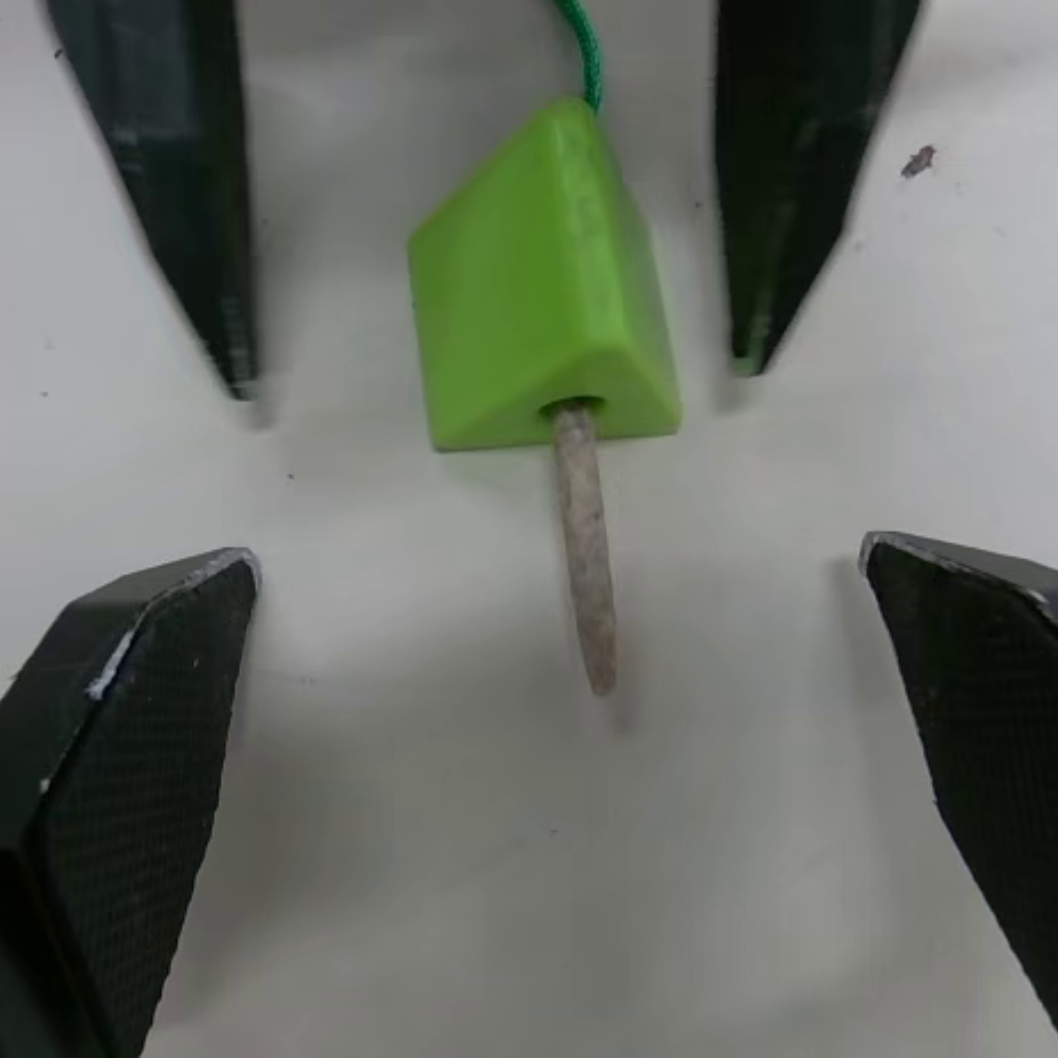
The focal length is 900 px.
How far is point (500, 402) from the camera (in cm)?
9.9
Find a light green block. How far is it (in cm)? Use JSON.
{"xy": [534, 281], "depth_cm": 9.4}
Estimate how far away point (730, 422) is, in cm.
11.2
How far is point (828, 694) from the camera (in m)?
0.106
